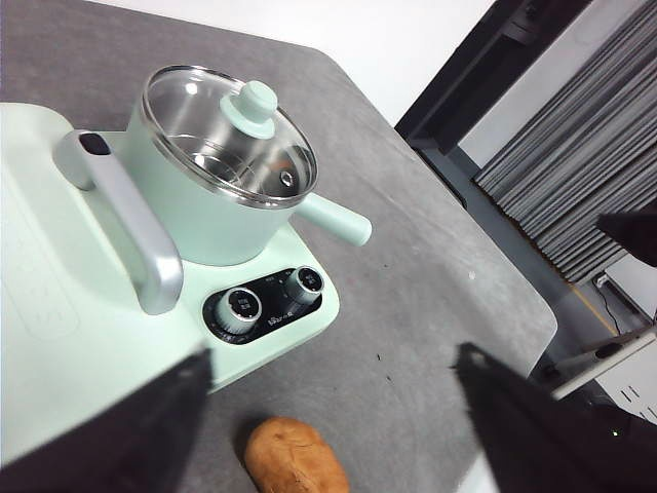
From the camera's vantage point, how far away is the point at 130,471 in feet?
0.275

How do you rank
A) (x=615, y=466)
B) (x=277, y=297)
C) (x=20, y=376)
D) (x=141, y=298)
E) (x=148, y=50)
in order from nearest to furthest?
(x=615, y=466) → (x=20, y=376) → (x=141, y=298) → (x=277, y=297) → (x=148, y=50)

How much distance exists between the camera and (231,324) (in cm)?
36.5

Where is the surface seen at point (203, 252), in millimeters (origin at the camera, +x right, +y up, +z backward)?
(-111, -4, -389)

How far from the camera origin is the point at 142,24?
0.698 meters

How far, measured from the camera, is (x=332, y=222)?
0.456m

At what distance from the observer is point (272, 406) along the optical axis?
1.373 ft

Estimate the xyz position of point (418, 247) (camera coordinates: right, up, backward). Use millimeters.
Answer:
(133, 0, -757)

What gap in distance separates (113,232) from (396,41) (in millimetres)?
1095

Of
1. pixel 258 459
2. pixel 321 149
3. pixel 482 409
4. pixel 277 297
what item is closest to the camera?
pixel 482 409

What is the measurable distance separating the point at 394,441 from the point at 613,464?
1.431 feet

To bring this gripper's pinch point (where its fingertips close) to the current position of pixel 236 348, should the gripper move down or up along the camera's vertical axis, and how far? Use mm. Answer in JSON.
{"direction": "down", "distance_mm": 50}

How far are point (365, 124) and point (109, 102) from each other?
530 millimetres

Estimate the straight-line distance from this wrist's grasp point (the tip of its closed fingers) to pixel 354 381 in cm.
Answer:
38.8

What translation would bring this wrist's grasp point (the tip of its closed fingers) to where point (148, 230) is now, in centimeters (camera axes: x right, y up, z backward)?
(-12.1, 4.0, -17.7)

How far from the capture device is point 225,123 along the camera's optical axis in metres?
0.387

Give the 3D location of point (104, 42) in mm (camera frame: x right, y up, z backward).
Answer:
(-304, 268, -614)

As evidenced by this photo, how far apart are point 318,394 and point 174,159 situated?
0.260 meters

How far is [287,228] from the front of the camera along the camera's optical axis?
0.505 m

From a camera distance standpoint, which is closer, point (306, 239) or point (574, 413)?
point (574, 413)

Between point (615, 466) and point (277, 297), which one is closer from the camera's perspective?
point (615, 466)

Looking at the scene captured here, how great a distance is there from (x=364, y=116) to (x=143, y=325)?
780 mm

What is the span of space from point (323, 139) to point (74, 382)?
62.2 centimetres

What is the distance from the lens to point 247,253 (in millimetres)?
419

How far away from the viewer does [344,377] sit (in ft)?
1.604

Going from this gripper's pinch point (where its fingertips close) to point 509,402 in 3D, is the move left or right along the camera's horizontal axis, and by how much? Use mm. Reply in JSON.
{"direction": "right", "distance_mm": 33}

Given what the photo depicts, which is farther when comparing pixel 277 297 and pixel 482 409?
pixel 277 297
